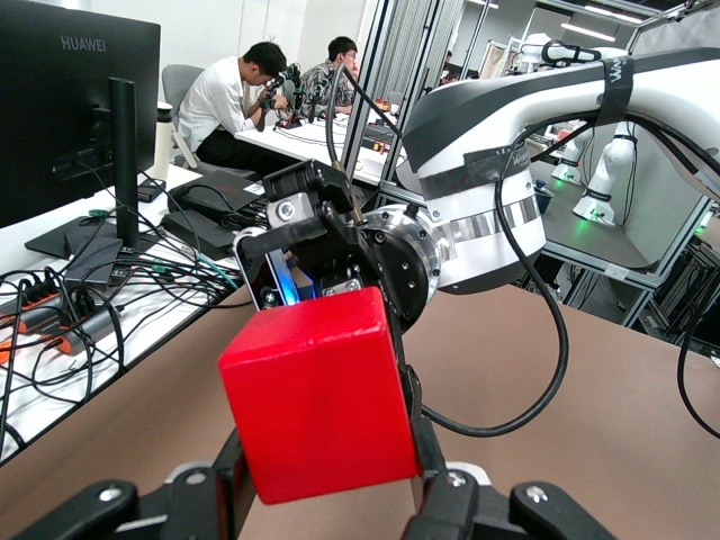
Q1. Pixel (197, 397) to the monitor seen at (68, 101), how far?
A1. 56.4 centimetres.

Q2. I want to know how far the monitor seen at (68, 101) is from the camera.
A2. 75.0 centimetres.

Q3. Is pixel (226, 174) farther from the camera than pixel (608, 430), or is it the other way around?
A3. Pixel (226, 174).

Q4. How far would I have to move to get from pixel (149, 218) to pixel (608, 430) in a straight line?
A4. 109.3 centimetres.

